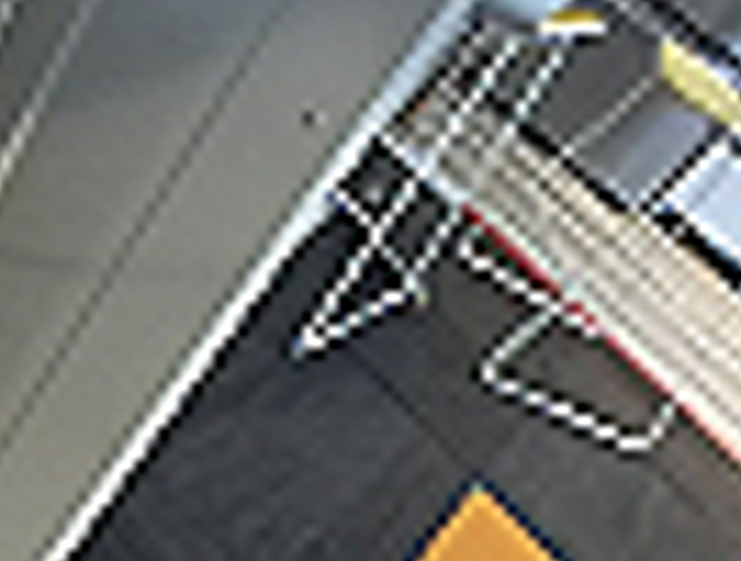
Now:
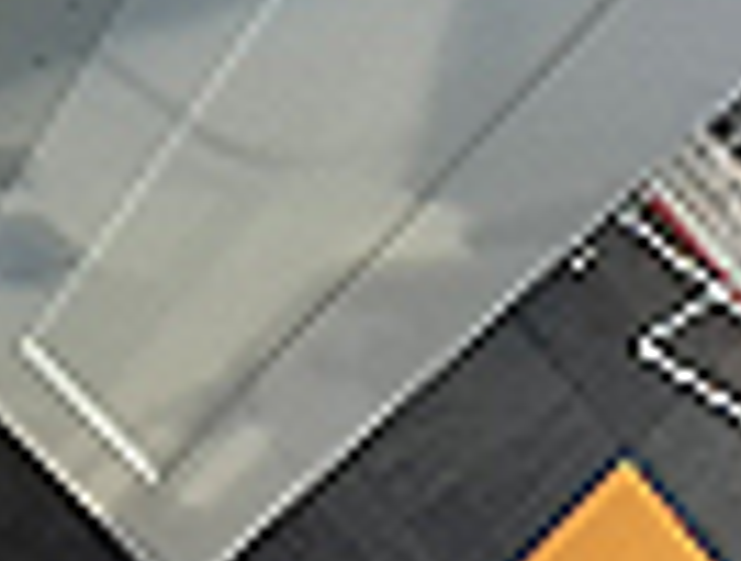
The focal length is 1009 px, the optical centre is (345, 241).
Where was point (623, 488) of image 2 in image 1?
[477, 513]
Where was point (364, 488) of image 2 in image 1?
out of view
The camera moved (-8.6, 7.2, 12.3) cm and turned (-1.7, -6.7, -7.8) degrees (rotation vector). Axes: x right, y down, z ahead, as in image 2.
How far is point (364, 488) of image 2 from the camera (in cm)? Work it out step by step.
Match in image 1: out of view, so can't triangulate
Depth: about 140.2 cm
